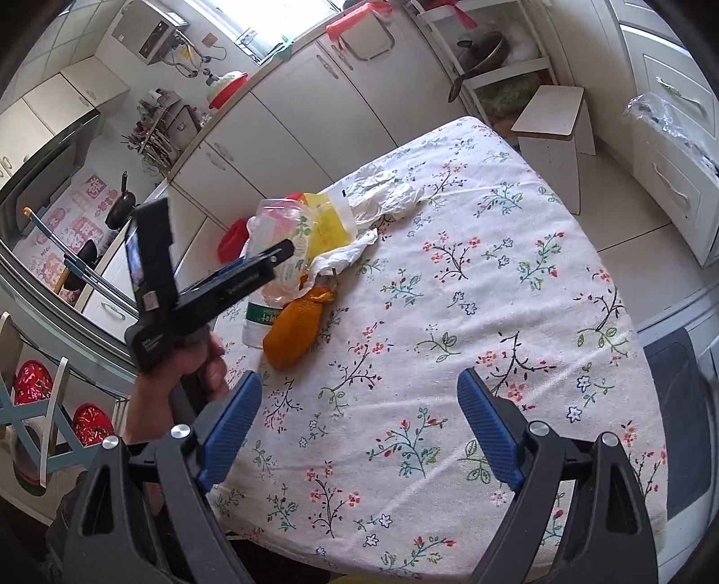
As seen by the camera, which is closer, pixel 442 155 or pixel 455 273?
pixel 455 273

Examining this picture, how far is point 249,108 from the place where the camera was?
0.958 m

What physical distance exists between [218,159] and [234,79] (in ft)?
1.474

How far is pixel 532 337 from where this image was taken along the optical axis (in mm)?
147

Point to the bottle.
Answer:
[274, 233]

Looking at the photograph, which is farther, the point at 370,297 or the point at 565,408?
the point at 370,297

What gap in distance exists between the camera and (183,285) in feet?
3.965

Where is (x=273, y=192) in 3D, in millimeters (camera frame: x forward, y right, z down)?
(1355, -459, -583)

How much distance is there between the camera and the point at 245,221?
56.28 inches

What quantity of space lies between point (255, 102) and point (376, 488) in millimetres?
1367

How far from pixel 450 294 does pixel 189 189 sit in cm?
164.2

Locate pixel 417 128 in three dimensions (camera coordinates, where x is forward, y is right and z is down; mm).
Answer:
(1039, 258, -767)

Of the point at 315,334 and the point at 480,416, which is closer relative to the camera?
the point at 480,416

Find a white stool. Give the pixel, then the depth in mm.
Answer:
(553, 121), 450 mm

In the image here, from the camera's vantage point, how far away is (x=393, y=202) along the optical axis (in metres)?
0.288

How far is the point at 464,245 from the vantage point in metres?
0.220

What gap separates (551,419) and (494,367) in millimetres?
51

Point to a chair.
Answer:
[36,418]

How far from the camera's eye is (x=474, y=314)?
0.183 m

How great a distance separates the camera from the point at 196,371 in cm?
19.1

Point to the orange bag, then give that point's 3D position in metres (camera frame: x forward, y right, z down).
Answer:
(297, 328), at (0.263, -0.060, 0.026)
